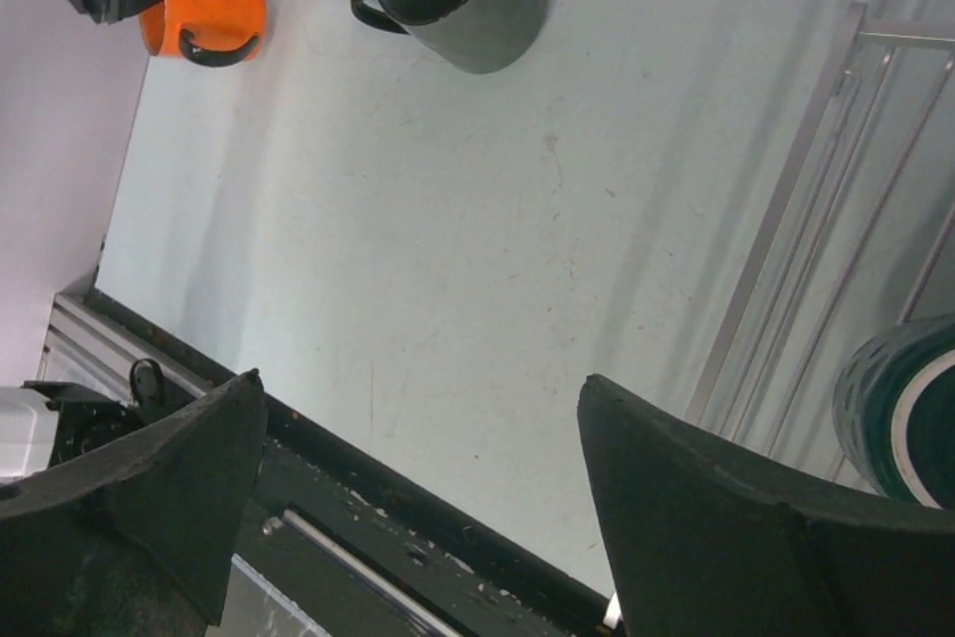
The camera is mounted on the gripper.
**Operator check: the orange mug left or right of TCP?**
left

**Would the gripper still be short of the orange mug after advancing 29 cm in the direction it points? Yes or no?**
Yes.

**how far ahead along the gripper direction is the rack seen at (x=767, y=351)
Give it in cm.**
10.5

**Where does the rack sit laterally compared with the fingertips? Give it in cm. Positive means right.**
19.3

